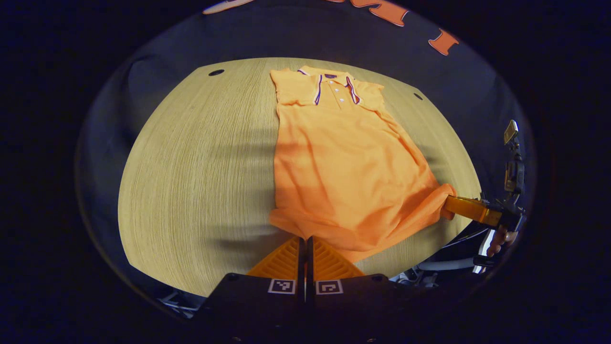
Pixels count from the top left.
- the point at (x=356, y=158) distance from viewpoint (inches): 9.4
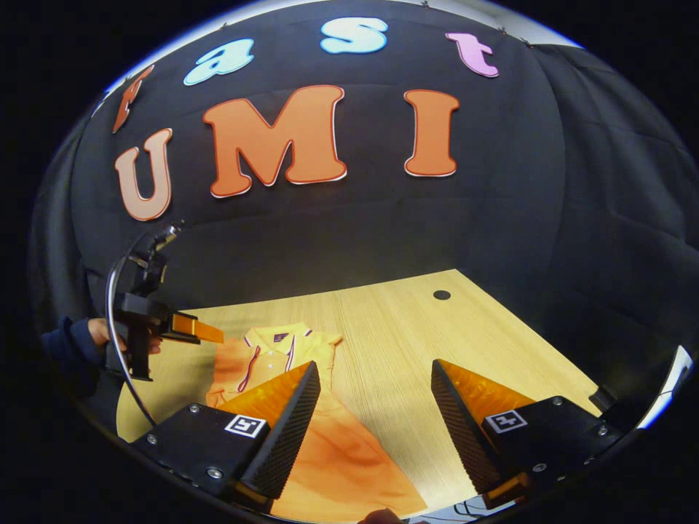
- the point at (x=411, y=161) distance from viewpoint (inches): 21.1
